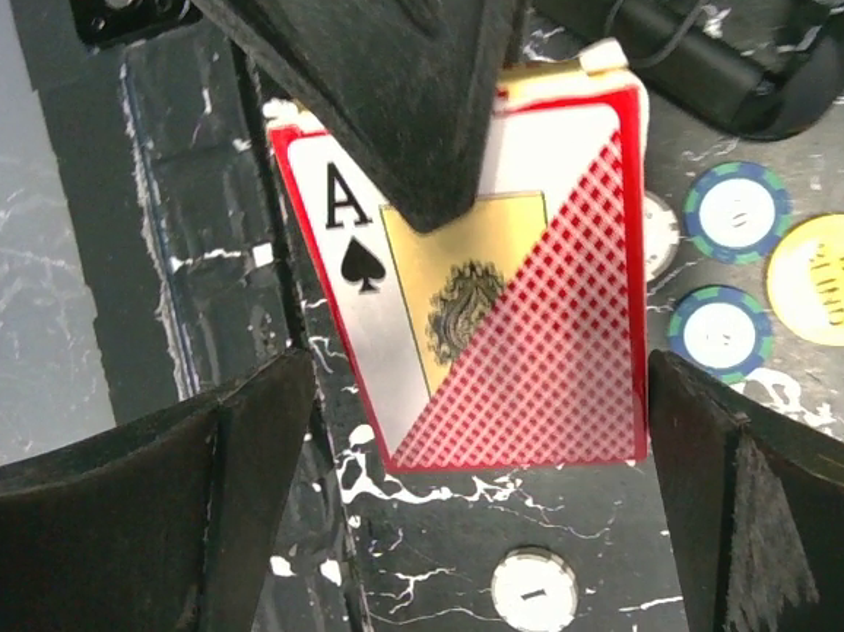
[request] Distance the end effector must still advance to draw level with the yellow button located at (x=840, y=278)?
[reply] Approximately 7cm
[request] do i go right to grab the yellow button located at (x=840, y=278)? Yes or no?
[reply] Yes
